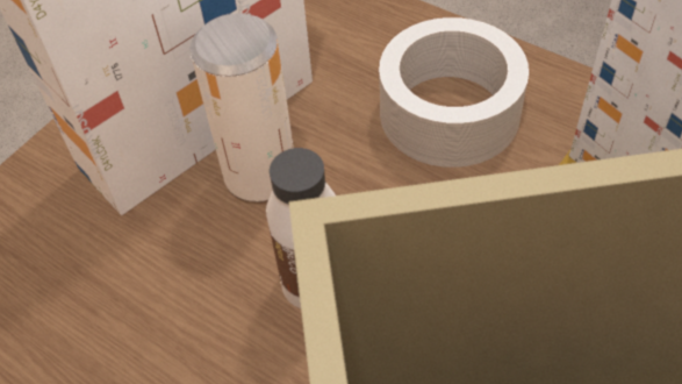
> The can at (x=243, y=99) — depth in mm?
488
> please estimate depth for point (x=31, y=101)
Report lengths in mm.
1895
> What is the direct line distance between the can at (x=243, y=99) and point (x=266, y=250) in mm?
116
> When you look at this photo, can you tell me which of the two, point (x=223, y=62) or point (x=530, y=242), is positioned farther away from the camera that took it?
point (x=223, y=62)
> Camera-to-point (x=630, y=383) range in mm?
458
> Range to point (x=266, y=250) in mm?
553
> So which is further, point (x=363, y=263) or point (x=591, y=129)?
point (x=591, y=129)
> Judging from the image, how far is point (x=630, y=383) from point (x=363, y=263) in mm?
217
